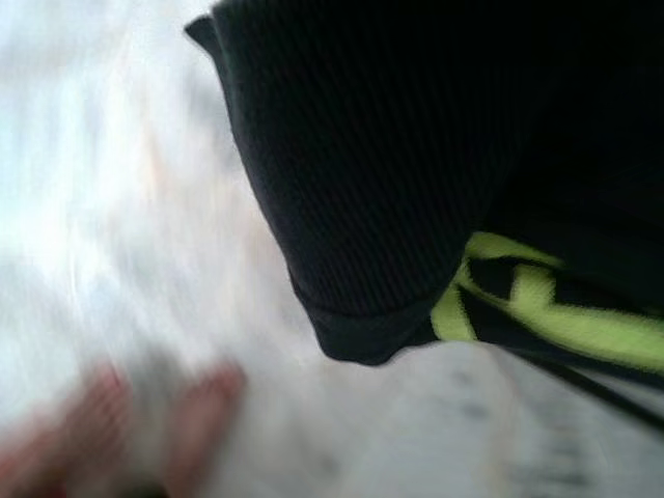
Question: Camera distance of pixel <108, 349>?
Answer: 61.3 cm.

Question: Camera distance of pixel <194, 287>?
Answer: 60.4 cm.

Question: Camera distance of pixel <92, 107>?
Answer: 67.5 cm.

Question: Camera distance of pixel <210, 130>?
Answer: 62.7 cm.

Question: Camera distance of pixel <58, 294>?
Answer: 64.0 cm.

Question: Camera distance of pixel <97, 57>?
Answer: 68.0 cm.

